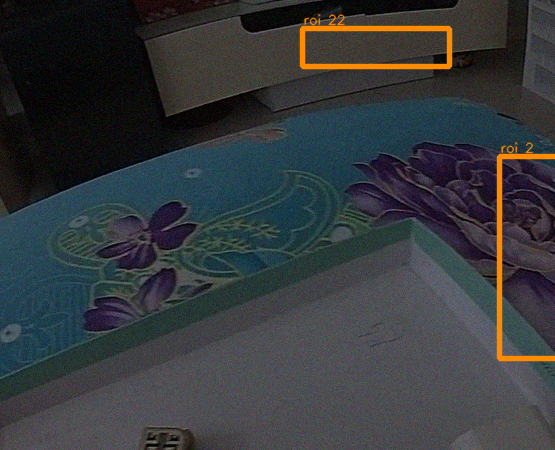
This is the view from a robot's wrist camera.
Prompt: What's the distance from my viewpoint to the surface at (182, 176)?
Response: Around 360 mm

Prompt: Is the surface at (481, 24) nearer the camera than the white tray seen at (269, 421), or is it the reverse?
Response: The white tray seen at (269, 421)

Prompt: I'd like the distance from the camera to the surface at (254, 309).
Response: Around 240 mm

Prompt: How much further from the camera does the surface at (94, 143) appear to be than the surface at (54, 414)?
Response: Around 981 mm

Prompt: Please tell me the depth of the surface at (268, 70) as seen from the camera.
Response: Around 1328 mm

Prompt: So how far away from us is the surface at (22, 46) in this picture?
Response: Around 986 mm

